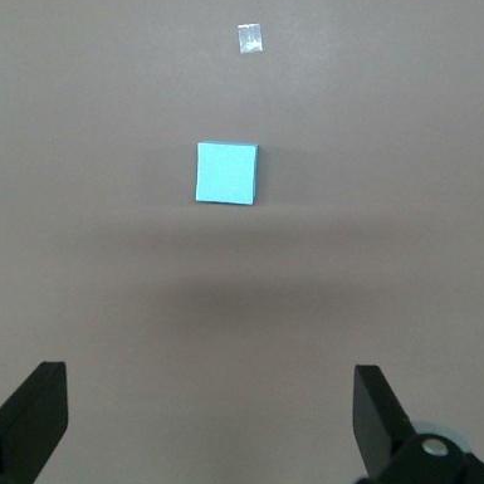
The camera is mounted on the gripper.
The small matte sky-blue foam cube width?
The real width of the small matte sky-blue foam cube is roughly 2.4 inches.

